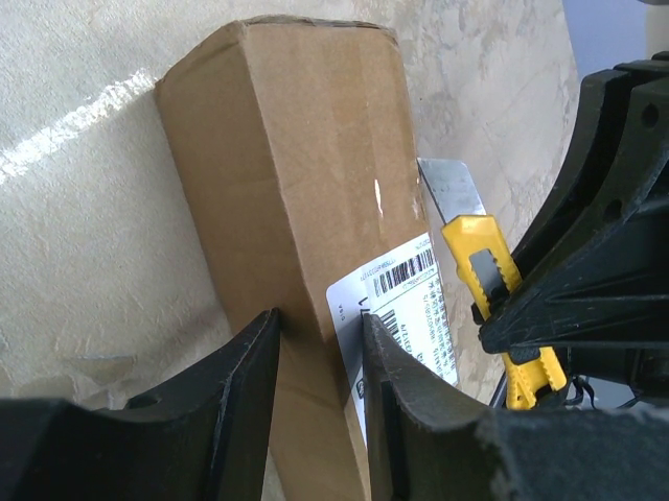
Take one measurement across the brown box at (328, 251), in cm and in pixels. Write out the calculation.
True size ≈ 9.2 cm
Endpoints: (216, 286), (424, 222)
Size in pixels = √((424 - 216)² + (286 - 222)²) = 218 px
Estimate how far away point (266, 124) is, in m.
0.116
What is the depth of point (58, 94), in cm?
14.0
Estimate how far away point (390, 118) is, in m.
0.152
